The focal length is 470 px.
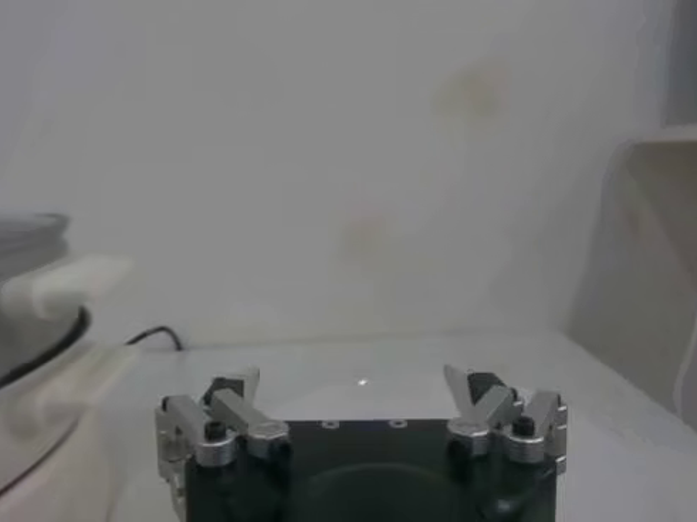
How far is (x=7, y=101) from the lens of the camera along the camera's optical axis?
0.573m

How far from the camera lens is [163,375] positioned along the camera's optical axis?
0.563 metres

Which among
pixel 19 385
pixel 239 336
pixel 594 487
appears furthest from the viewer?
pixel 239 336

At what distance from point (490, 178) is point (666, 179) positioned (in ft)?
0.775

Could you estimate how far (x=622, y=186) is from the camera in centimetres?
63.0

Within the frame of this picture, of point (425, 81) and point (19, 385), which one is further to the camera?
point (425, 81)

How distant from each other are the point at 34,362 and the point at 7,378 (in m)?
0.018

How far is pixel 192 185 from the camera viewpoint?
0.593 m

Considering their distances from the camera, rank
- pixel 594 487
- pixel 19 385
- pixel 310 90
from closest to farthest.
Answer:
pixel 19 385 < pixel 594 487 < pixel 310 90

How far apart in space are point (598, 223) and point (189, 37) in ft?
1.889

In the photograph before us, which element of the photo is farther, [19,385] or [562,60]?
[562,60]

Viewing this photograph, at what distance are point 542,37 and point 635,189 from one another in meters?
0.233

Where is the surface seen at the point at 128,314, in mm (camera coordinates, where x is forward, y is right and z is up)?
(626, -301, -73)

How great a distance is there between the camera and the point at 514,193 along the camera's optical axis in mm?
623

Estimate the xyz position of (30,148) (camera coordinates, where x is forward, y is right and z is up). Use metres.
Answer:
(0.583, -0.409, 0.145)

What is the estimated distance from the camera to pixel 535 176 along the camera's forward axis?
2.034 ft

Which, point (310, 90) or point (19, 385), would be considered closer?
point (19, 385)

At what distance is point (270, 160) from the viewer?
1.946 feet

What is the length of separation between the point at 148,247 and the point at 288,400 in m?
0.286

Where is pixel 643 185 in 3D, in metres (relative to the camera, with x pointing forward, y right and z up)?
(0.631, 0.390, 0.100)

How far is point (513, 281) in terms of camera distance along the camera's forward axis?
0.649m

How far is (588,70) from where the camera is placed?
1.954 ft

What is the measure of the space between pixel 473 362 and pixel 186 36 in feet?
1.715
